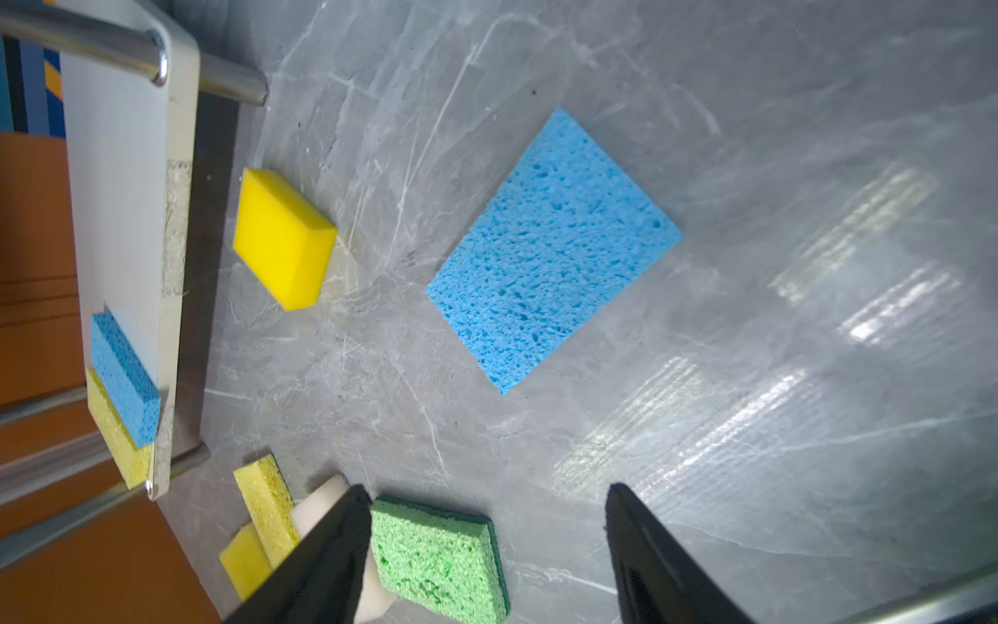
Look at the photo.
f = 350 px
1. Is it false that the blue sponge at (569, 230) is closer to the camera than the green sponge at (434, 549)?
A. yes
B. no
B. no
2. Suppose this picture is shown in a mirrored, selfie-style preview. Does the yellow sponge at (286, 237) appear on the left or right side of the blue sponge at (569, 230)?
A. right
B. left
A. right
3. A curtain is raised over the photo from its bottom edge. Which of the green sponge at (434, 549) or the blue sponge at (569, 230) gets covered first?
A. the blue sponge
B. the green sponge
B. the green sponge
4. After turning the printed photo 360 degrees, which side of the blue sponge at (569, 230) is the yellow sponge at (286, 237) on, right or left?
A. left
B. right
A. left
5. Reading the picture as a north-up map, is the green sponge at (434, 549) further south than the blue sponge at (569, 230)?
A. yes
B. no
A. yes
